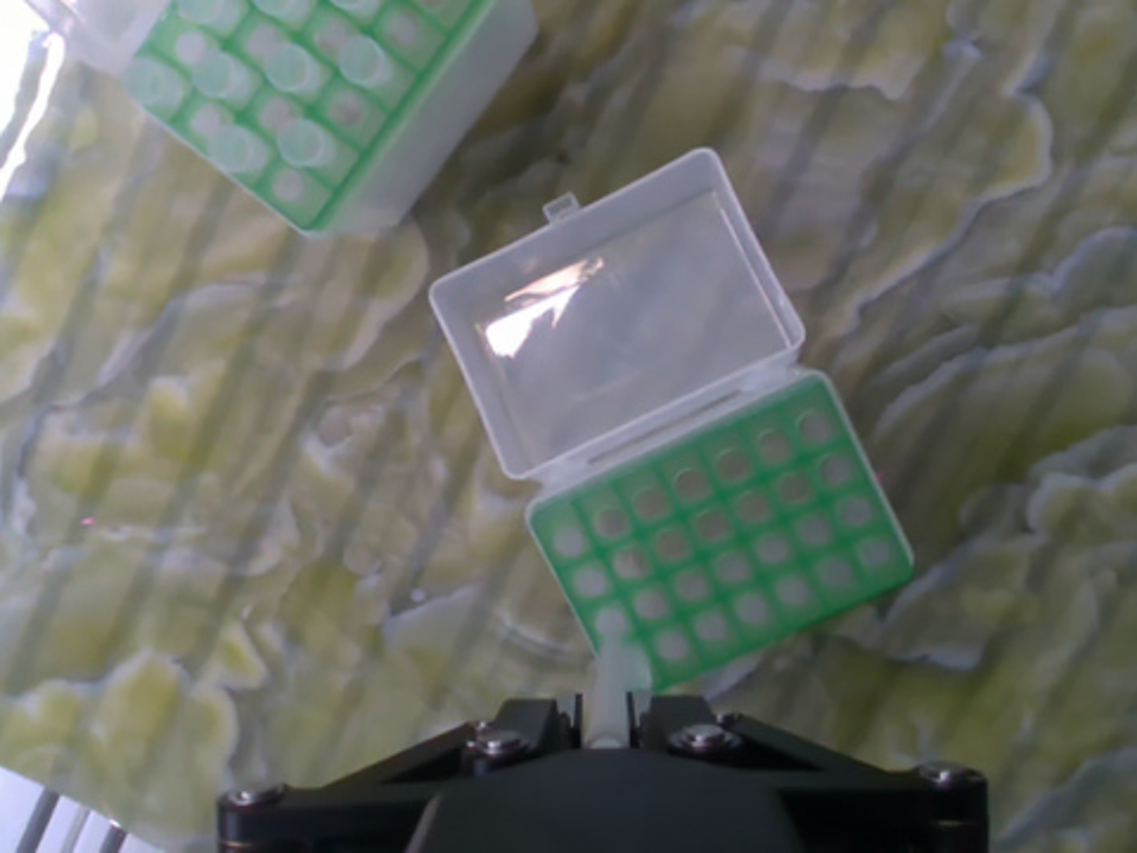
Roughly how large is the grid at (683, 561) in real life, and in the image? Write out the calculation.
Actual size: about 12.1 cm
Endpoints: (577, 613), (869, 472)
Size in the image = sqrt((869 - 577)^2 + (613 - 472)^2) = 324 px
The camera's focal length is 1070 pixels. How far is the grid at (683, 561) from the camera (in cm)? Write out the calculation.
Depth = focal length * actual size / size in the image = 1070 * 12.1 / 324 = 40.0 cm
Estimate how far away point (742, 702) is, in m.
0.550
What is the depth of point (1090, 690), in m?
0.543
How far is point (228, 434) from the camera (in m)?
0.532
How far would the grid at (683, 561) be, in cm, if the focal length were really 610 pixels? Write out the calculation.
Depth = focal length * actual size / size in the image = 610 * 12.1 / 324 = 22.8 cm
